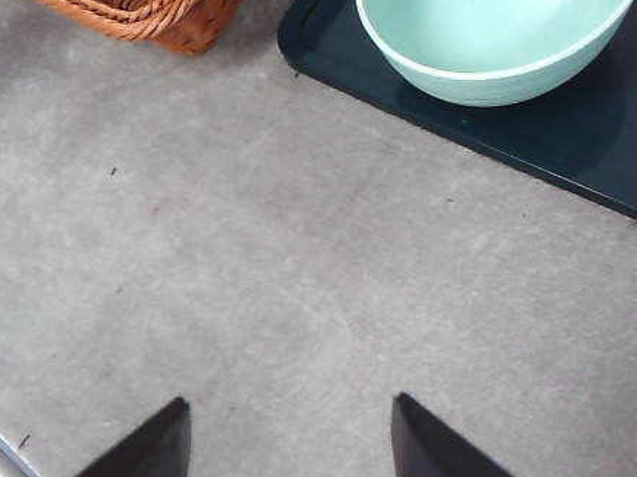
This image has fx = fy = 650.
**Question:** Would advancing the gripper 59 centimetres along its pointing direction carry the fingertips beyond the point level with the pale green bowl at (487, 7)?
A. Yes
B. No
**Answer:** A

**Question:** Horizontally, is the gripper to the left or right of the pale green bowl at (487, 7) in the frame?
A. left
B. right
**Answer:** A

